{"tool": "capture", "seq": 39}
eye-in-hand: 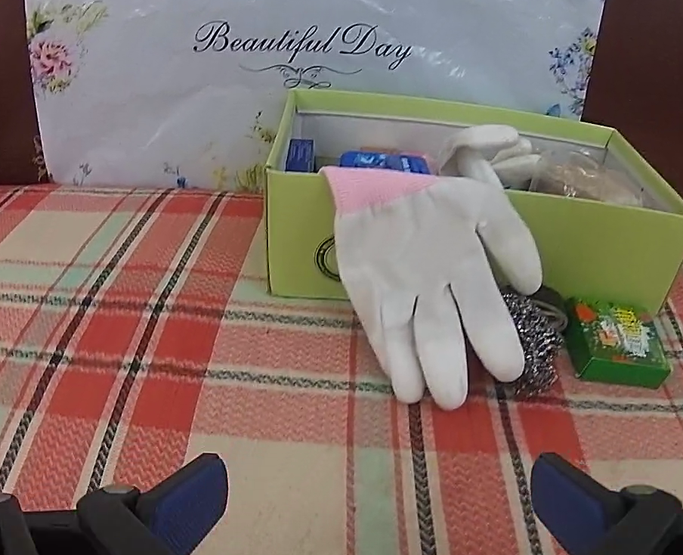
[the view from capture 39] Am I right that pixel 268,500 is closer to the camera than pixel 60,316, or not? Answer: Yes
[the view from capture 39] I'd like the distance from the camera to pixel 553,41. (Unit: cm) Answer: 40.5 centimetres
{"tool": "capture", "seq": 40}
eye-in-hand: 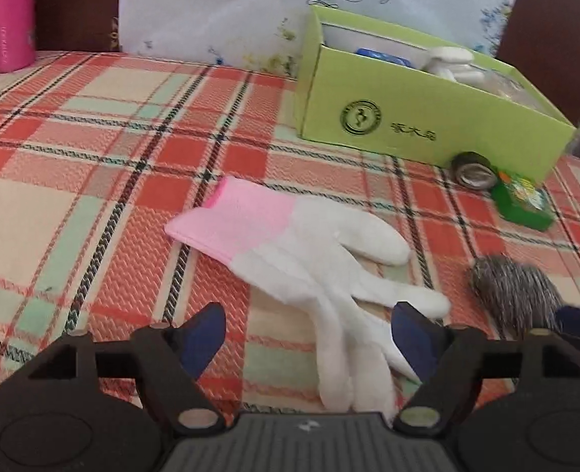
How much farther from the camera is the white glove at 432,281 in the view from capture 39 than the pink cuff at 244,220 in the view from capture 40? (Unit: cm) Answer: 7.3 centimetres
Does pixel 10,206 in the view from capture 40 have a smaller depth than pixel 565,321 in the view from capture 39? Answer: Yes
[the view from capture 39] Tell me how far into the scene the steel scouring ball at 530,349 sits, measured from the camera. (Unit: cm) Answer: 28.5 centimetres
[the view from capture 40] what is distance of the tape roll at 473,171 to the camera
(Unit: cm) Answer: 31.4 centimetres
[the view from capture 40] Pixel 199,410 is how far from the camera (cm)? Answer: 6.5 centimetres
